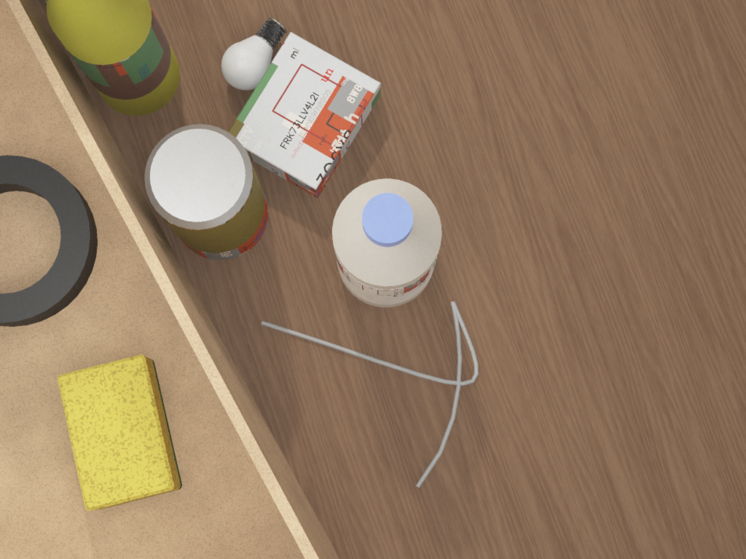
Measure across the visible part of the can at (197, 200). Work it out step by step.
Physical size ~ 6.3 cm
Endpoints: (169, 225), (248, 158)
Apparent size = sqrt((248 - 169)**2 + (225 - 158)**2) = 104 px
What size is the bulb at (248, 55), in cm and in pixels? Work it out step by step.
Physical size ~ 5.5 cm
Endpoints: (231, 84), (272, 18)
Apparent size = sqrt((272 - 231)**2 + (84 - 18)**2) = 78 px
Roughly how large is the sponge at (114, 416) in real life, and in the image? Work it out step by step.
Physical size ~ 9.1 cm
Endpoints: (103, 364), (134, 500)
Apparent size = sqrt((134 - 103)**2 + (500 - 364)**2) = 139 px
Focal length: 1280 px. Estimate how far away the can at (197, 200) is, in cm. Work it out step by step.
Distance = focal length * physical size / apparent size = 1280 * 6.3 / 104 = 77.5 cm
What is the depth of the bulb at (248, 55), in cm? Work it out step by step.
Distance = focal length * physical size / apparent size = 1280 * 5.5 / 78 = 90.3 cm
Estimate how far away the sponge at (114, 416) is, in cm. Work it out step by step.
Distance = focal length * physical size / apparent size = 1280 * 9.1 / 139 = 83.8 cm
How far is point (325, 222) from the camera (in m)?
0.896
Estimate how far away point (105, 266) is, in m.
0.889
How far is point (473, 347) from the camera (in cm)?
88.0
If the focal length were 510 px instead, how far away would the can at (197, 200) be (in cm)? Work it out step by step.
Distance = focal length * physical size / apparent size = 510 * 6.3 / 104 = 30.9 cm
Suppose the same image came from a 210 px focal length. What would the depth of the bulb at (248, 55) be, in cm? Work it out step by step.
Distance = focal length * physical size / apparent size = 210 * 5.5 / 78 = 14.8 cm
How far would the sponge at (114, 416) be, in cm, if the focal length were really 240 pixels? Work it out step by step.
Distance = focal length * physical size / apparent size = 240 * 9.1 / 139 = 15.7 cm
